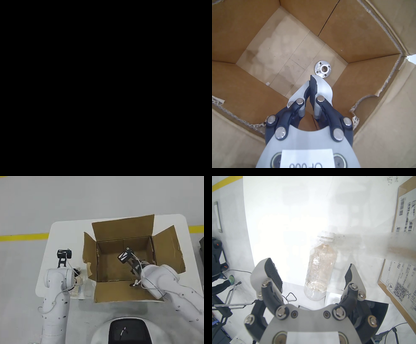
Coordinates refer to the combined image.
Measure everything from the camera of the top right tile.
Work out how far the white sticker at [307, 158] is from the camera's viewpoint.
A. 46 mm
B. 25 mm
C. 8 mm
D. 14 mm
A.
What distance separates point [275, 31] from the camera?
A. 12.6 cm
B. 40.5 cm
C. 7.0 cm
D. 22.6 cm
D.
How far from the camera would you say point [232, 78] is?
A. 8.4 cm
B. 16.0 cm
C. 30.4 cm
B.
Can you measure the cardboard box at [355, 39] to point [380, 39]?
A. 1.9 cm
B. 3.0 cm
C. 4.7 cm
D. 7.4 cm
C.
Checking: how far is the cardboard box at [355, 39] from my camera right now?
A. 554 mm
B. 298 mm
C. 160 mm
C.
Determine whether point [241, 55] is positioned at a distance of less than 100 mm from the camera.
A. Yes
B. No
B.
